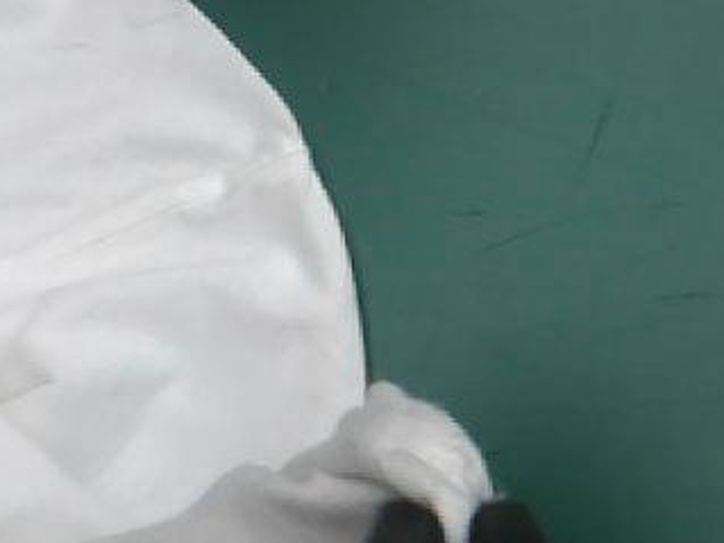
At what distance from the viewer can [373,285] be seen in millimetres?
266

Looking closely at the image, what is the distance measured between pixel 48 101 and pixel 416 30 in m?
0.093

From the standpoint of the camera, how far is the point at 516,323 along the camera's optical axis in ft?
0.849

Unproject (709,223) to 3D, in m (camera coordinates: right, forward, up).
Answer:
(0.081, 0.256, 0.011)

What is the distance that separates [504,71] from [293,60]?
53 mm

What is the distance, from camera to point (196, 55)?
28.3cm

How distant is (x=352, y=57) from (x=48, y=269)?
90 mm

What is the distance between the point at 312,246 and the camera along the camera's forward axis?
0.268 metres

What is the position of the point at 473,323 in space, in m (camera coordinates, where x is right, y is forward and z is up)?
(0.026, 0.260, -0.012)

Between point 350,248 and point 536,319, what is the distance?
0.156 feet

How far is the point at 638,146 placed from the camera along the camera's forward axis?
0.262 meters

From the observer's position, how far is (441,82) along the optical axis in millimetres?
274

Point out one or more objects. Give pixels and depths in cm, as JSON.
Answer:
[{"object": "T-shirt", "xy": [17, 298], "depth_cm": 27.5}]

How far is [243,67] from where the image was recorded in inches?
11.05

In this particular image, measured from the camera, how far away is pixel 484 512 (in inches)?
4.49
